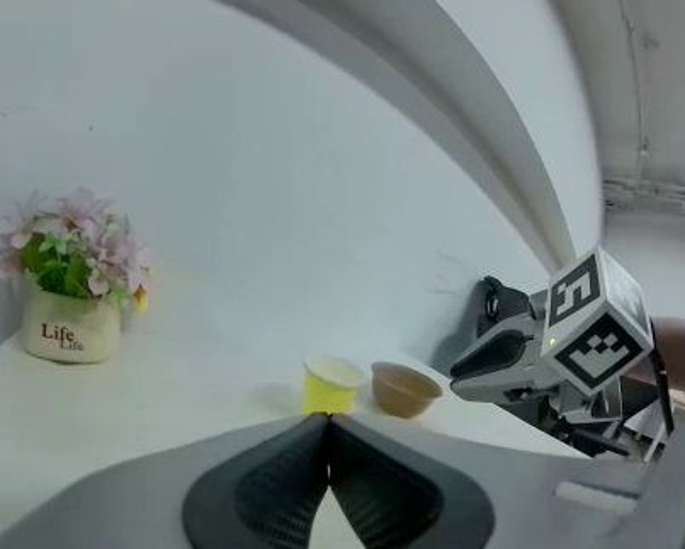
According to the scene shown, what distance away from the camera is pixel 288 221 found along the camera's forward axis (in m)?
0.450

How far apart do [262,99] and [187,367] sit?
0.439m

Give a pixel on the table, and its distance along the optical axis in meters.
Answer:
(182,379), 0.268 meters

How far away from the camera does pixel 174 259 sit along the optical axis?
1.154 ft

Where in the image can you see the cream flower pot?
[67, 330]

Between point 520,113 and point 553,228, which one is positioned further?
point 553,228

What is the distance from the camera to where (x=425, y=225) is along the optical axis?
0.667m

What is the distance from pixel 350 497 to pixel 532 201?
4.564 feet

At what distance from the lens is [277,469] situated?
0.067 meters

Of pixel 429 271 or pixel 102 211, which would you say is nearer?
pixel 102 211

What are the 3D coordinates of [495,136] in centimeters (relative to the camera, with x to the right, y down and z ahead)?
(50.2, -45.5, 72.9)

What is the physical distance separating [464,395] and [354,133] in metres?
0.496

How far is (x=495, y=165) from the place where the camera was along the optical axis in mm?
846

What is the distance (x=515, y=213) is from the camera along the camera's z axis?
1.020 m

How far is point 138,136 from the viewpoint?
11.32 inches

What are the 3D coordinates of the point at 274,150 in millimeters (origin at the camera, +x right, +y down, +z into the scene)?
(-114, -215, 410)

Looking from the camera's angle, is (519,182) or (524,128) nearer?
(524,128)

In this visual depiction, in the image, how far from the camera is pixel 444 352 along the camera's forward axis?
0.871m

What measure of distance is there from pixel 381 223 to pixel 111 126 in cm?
53.2
